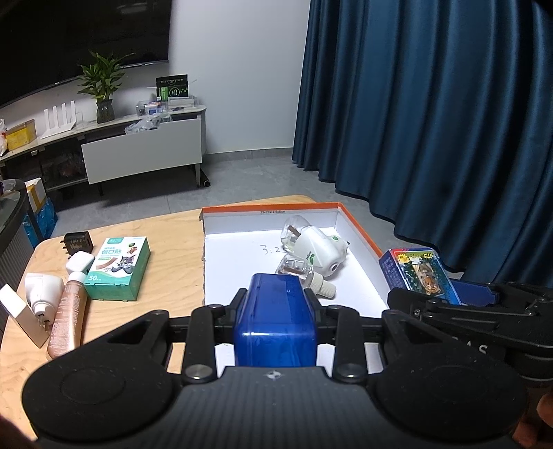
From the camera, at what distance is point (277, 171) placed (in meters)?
1.697

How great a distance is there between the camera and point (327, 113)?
4.973 feet

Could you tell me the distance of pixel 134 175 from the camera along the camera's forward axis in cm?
150.5

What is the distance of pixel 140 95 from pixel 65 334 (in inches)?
62.02

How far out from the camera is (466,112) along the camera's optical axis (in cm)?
71.8

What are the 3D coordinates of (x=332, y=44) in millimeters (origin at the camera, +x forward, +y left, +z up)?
(1243, -346, 1189)

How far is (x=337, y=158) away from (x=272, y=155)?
1.932ft

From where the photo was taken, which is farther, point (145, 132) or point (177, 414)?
point (145, 132)

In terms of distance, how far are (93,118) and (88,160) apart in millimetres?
490

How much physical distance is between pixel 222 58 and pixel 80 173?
110.1cm

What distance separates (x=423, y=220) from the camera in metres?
1.058

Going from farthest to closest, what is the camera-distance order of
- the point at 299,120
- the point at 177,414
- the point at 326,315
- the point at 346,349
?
the point at 299,120, the point at 326,315, the point at 346,349, the point at 177,414

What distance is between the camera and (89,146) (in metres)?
0.909

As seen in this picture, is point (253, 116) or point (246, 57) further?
point (253, 116)

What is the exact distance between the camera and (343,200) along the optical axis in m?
1.442

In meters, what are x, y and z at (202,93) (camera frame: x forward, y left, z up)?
(1.433, 0.477, 0.923)

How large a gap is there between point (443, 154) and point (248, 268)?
97.9cm

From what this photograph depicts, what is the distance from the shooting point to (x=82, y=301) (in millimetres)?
245

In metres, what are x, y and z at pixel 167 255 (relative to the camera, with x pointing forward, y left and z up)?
(0.362, 0.163, -0.028)

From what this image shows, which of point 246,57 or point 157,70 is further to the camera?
point 246,57

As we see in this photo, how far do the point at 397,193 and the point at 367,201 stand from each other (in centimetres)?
29.1

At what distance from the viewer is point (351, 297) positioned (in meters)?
0.320

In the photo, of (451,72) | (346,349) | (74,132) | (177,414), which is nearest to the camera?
(177,414)
